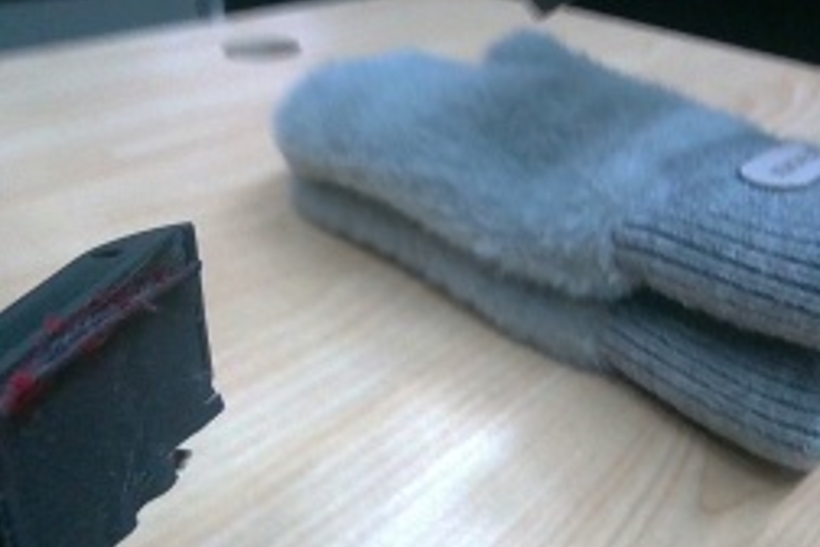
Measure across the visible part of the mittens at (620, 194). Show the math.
True span ≈ 9.1 cm
Endpoints: (545, 350), (670, 92)
Apparent span = sqrt((670 - 545)^2 + (350 - 92)^2) = 287 px
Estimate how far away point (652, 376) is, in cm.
18.3
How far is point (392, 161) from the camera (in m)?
0.217
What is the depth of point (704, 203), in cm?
17.2
